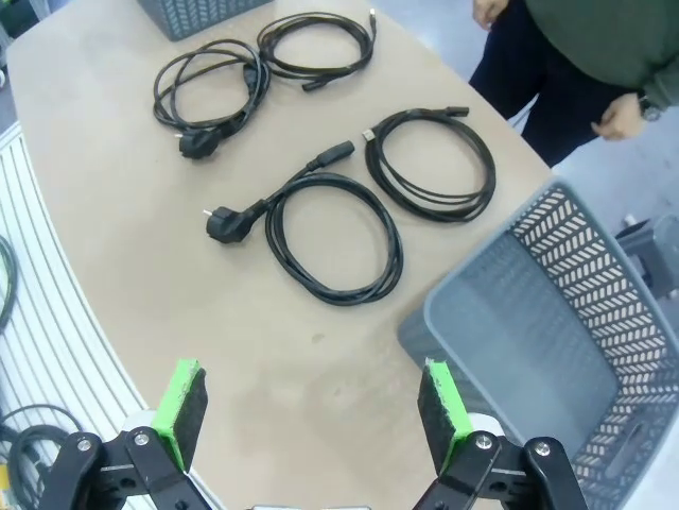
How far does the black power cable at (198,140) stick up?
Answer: 33 mm.
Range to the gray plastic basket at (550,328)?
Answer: 422 mm.
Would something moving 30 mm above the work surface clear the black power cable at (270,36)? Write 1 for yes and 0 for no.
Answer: 1
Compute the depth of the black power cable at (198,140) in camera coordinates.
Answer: 414 mm.
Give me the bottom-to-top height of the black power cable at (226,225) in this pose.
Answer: 35 mm.
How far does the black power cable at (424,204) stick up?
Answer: 22 mm.
